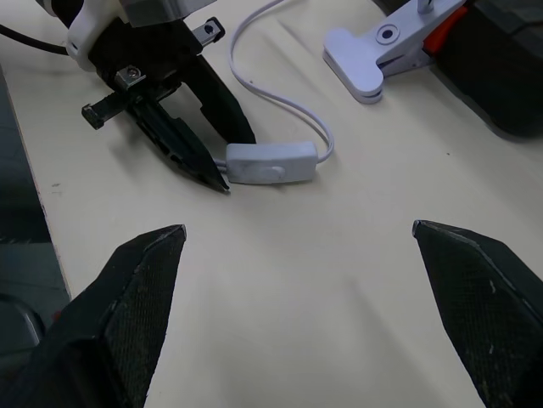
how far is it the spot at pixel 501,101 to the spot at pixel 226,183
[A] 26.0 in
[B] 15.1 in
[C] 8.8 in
[C] 8.8 in
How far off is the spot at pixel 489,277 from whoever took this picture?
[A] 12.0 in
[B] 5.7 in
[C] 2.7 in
[C] 2.7 in
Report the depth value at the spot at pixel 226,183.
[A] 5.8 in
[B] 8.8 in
[B] 8.8 in
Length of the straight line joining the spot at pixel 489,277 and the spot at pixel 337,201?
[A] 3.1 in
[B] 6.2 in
[B] 6.2 in
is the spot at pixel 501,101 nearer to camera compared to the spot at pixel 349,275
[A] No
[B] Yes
[A] No
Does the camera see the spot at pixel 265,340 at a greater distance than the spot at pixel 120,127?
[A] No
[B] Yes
[A] No
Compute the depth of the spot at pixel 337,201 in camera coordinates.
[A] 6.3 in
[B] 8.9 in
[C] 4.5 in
[B] 8.9 in
